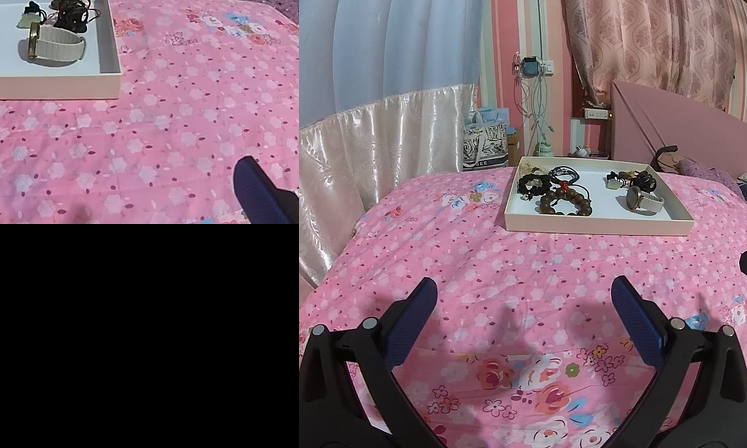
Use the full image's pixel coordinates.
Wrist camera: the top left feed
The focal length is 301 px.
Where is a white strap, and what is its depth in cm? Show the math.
Location: (56, 49)
Edges: (37, 41), (85, 49)
Apparent size = √((85 - 37)² + (49 - 41)²) = 49 px
Physical size ≈ 5.6 cm
Distance = focal length · physical size / apparent size = 301 · 5.6 / 49 = 34.4 cm
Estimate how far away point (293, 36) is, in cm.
44.9
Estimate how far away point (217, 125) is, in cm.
28.4
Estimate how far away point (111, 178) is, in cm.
23.6
